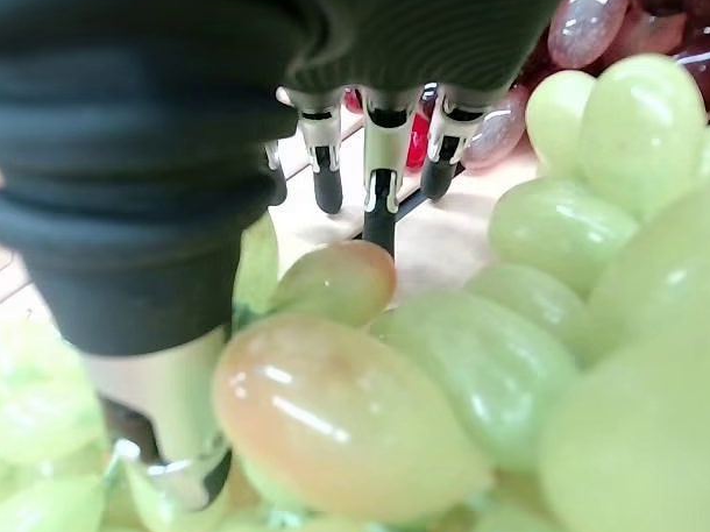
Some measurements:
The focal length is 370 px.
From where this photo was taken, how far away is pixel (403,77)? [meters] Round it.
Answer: Looks like 0.08 meters.
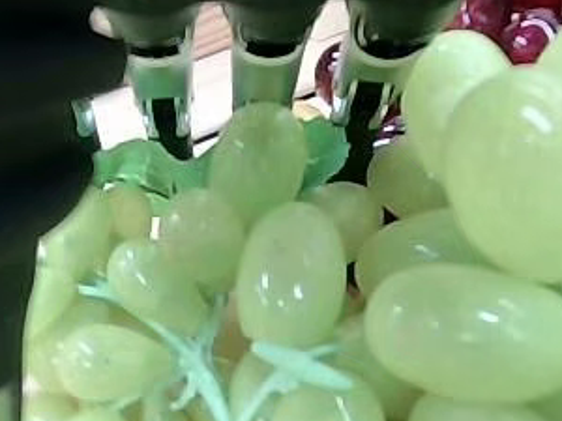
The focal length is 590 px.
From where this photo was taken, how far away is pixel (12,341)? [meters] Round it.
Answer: Looks like 0.06 meters.
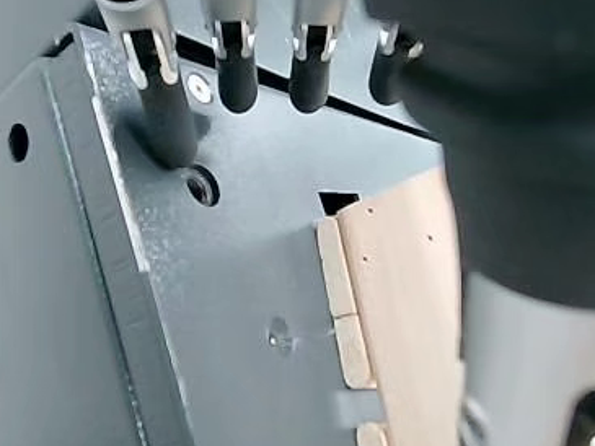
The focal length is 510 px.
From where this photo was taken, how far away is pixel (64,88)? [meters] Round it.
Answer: Looks like 0.15 meters.
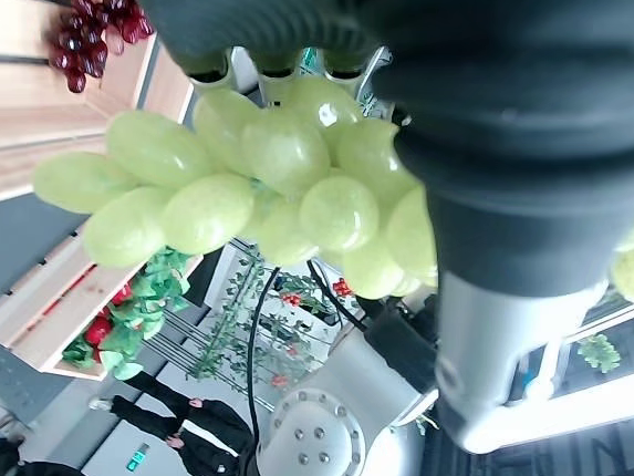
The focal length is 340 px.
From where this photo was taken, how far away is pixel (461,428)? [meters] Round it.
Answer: Looks like 0.09 meters.
